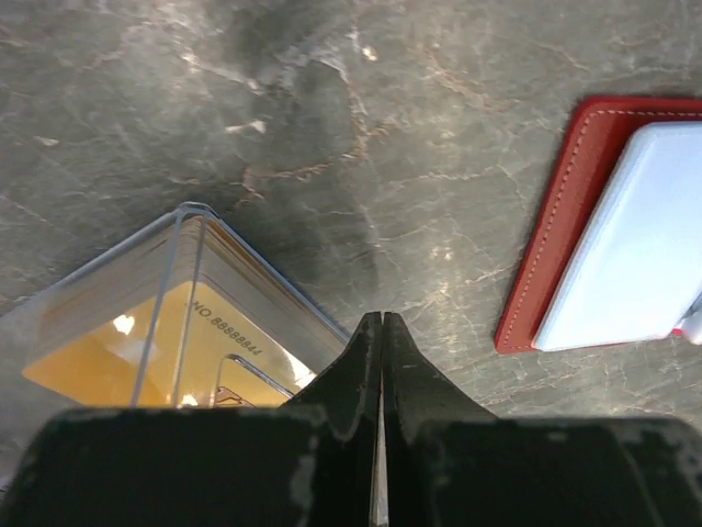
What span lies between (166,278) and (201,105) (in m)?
0.040

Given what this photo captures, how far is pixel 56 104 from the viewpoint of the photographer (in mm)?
109

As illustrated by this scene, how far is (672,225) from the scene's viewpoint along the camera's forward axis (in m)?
0.143

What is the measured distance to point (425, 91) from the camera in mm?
115

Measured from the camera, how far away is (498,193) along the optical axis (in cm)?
13.8

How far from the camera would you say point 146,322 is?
0.373ft

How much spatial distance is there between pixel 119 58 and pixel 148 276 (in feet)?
0.157

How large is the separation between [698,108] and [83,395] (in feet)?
0.594

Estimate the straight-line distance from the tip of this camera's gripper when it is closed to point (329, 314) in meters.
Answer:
0.024

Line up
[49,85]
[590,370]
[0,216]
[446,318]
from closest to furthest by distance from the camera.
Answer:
[49,85]
[0,216]
[446,318]
[590,370]

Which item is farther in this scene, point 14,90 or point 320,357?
point 320,357

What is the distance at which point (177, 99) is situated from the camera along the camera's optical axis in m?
0.111

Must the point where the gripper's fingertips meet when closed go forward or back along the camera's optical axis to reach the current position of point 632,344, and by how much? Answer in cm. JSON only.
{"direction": "forward", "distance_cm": 5.3}

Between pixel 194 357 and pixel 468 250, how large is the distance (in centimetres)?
8.8

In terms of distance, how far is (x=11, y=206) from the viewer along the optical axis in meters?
0.125

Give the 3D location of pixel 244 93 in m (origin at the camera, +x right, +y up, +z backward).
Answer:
(-0.024, 0.039, -0.111)

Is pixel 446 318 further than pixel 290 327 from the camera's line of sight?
Yes

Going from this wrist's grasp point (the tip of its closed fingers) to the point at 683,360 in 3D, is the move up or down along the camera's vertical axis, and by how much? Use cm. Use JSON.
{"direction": "down", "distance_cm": 2.9}

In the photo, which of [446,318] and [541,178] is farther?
[446,318]

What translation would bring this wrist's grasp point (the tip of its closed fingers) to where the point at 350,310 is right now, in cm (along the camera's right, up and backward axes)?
(-1.0, 0.3, -1.6)

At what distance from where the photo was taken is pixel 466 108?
0.119m

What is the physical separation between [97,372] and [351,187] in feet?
0.261

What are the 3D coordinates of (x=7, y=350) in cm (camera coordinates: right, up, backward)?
(-9.3, -2.4, -13.5)

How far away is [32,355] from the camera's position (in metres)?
0.125

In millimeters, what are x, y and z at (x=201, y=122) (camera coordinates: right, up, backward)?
(-35, 33, -115)

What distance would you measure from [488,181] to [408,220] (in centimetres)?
2.6

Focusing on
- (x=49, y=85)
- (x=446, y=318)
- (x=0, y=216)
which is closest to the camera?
(x=49, y=85)
